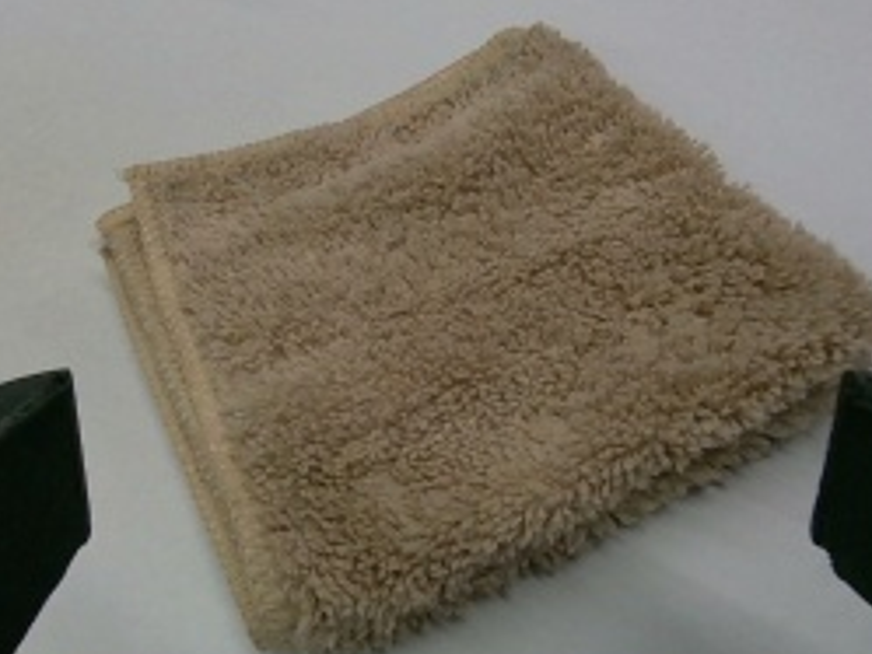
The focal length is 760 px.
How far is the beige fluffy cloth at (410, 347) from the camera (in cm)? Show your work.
Physical span ≈ 13.1 cm
Edge pixels: (176, 439), (770, 208)
Span in pixels = √((770 − 176)² + (439 − 208)²) = 637 px
Distance from the camera = focal length × physical span ÷ span in pixels = 760 × 13.1 ÷ 637 = 15.6 cm
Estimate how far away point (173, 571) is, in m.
0.147
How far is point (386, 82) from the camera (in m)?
0.234
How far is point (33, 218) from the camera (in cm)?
22.6
